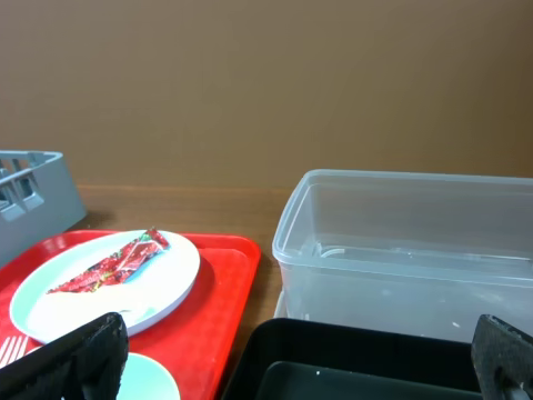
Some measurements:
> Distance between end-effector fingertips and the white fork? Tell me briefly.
36.0 cm away.
